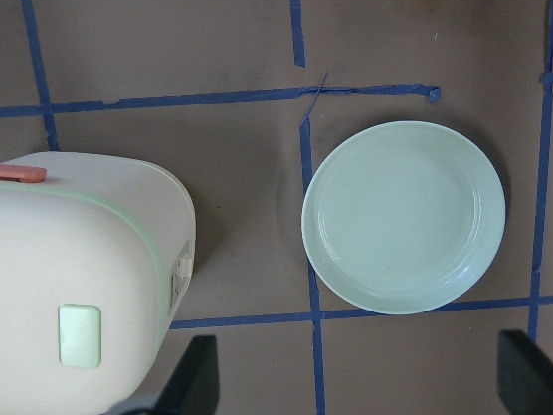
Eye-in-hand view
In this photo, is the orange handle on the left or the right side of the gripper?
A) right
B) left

B

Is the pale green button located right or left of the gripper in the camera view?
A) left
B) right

A

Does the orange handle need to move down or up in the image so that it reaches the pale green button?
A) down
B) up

A

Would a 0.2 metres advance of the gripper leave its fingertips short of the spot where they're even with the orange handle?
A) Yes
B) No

B

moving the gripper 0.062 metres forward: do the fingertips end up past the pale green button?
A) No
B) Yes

A

